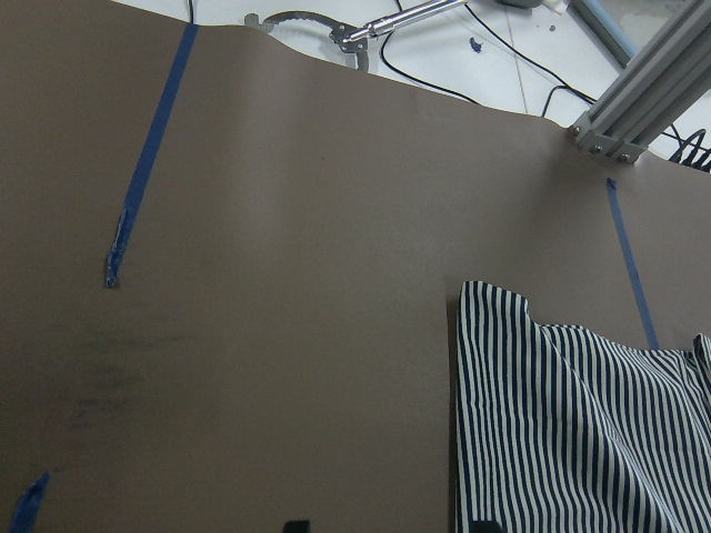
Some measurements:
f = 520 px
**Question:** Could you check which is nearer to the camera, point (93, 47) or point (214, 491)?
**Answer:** Point (214, 491).

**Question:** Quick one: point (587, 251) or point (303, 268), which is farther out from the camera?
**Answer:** Point (587, 251).

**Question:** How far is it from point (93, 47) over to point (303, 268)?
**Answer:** 0.238 m.

